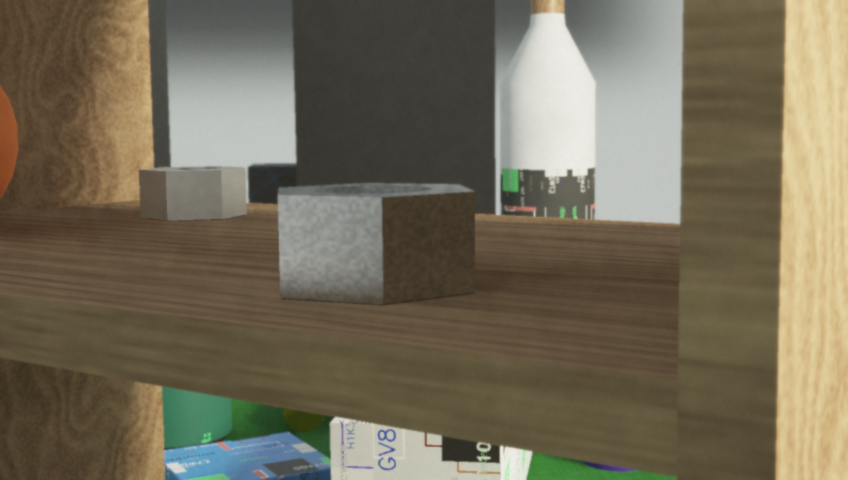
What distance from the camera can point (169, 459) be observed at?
0.62 meters

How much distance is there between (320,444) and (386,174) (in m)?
2.47

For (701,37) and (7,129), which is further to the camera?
(7,129)

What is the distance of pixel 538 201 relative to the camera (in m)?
1.05

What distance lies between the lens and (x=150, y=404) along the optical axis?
508 mm

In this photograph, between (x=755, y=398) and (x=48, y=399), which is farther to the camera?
(x=48, y=399)

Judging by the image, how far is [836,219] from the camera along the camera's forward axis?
0.546 ft

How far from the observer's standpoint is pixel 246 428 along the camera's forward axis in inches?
30.48

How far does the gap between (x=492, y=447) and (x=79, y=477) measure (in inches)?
6.82

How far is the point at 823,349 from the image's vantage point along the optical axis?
0.540ft

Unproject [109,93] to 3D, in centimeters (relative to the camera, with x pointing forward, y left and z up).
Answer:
(48.0, 13.0, 6.0)

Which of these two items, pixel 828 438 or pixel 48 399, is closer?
pixel 828 438

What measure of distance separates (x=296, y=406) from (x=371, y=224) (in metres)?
0.04

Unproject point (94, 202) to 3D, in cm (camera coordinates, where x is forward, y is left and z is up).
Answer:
(47.7, 13.5, 1.5)

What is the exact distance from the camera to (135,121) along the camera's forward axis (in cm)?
49.2

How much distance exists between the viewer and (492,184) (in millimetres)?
3208

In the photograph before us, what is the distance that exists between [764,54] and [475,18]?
3.07 metres

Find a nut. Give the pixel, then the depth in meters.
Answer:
[192,193], 0.396 meters
